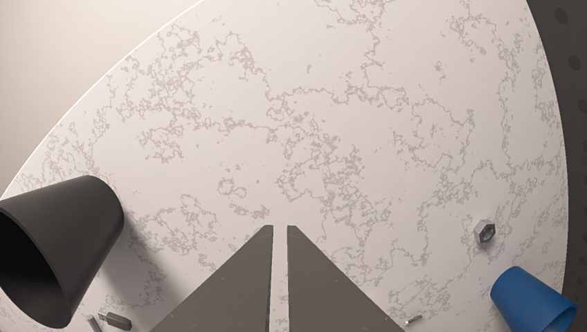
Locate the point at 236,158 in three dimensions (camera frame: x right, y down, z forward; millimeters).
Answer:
(-40, -5, 195)

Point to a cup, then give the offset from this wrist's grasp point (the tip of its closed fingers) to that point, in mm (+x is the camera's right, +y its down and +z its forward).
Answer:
[64, 239], offset (-125, 18, 17)

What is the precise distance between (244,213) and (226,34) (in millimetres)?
128

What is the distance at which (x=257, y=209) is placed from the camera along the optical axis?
0.206 meters

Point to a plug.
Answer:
[115, 320]

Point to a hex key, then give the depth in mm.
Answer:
(93, 324), 232 mm

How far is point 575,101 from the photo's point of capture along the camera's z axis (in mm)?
165

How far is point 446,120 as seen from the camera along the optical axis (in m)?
0.192

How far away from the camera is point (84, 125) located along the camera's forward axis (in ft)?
0.598

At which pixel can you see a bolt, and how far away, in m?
[412, 320], 0.241 m

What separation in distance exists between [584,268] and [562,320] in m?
0.103

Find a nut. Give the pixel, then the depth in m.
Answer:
(486, 234), 0.218 m

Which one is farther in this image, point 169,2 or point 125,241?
point 169,2

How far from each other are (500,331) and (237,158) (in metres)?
0.412

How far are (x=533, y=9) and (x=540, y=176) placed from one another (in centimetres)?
16.2

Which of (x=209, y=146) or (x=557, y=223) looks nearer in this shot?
(x=209, y=146)

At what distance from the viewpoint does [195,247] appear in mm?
213

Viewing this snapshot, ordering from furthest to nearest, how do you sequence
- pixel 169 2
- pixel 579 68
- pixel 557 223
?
pixel 169 2 → pixel 557 223 → pixel 579 68

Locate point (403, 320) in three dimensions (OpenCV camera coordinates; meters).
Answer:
(0.112, 0.158, 0.246)

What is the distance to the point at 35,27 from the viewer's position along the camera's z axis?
64.8 centimetres

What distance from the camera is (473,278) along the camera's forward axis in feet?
0.780

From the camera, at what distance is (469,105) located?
0.622 ft
